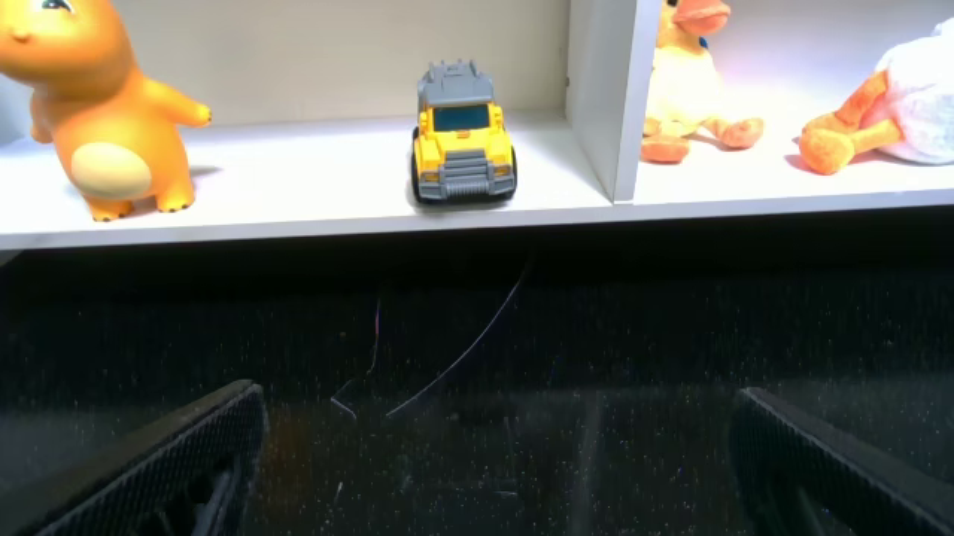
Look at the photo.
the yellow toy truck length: 85 millimetres
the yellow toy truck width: 54 millimetres
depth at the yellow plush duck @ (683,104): 343 millimetres
